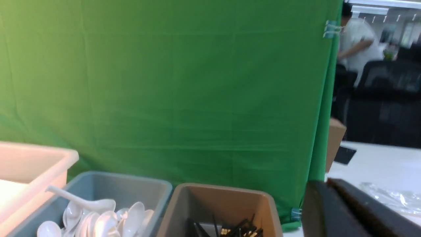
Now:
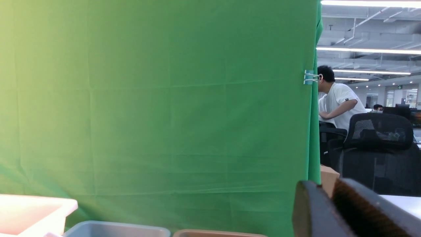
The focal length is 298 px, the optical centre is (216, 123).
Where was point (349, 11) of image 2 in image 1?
out of view
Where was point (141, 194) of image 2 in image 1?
[142, 147]
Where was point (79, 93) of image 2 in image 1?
[71, 39]
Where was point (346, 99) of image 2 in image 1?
[362, 39]
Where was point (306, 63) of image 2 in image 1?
[329, 13]
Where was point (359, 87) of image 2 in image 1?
[376, 22]
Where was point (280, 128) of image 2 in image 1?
[290, 87]
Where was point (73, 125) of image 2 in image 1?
[68, 74]
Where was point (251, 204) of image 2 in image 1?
[254, 162]
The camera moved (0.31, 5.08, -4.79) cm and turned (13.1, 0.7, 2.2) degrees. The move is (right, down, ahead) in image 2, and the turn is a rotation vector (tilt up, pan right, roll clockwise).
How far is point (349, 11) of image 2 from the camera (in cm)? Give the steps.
Match in image 1: out of view, so can't triangulate
Depth: about 496.4 cm
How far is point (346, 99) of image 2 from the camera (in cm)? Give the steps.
Match in image 1: (362, 39)
Lens distortion: small
Corrected for the turn = (362, 39) rotated by (-13.1, -0.7, -2.2) degrees = (350, 104)
Parallax in y = 104 - 99 = 5 px, too small to triangulate
Depth: about 256.5 cm
